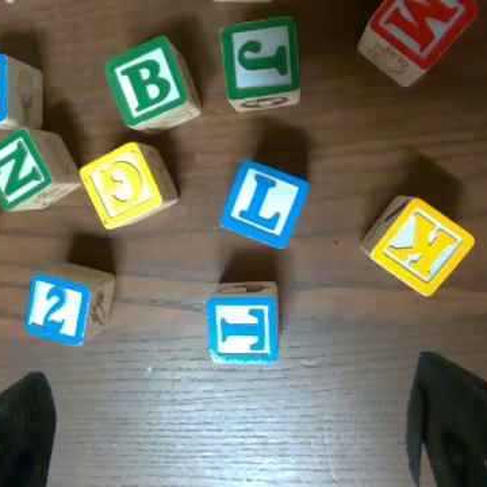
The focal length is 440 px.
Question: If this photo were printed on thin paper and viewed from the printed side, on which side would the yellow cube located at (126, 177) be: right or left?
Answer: left

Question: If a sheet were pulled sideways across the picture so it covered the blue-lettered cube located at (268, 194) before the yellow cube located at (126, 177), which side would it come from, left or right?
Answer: right

